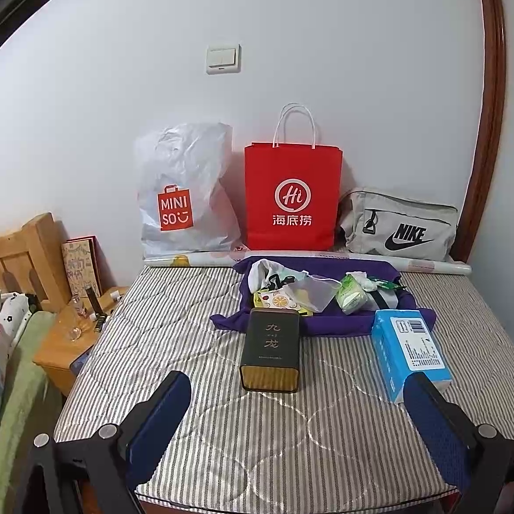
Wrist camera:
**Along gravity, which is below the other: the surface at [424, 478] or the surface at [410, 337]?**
The surface at [424, 478]

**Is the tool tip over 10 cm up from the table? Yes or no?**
Yes

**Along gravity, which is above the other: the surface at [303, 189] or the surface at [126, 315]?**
The surface at [303, 189]

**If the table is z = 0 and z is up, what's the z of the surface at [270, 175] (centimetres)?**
About 20.7 cm

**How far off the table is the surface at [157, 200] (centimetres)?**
About 17.0 cm

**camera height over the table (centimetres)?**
About 34.8 cm

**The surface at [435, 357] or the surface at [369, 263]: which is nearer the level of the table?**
The surface at [369, 263]

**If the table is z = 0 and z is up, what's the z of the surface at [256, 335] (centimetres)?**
About 6.3 cm

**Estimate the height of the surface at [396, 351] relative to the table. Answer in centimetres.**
About 6.1 cm

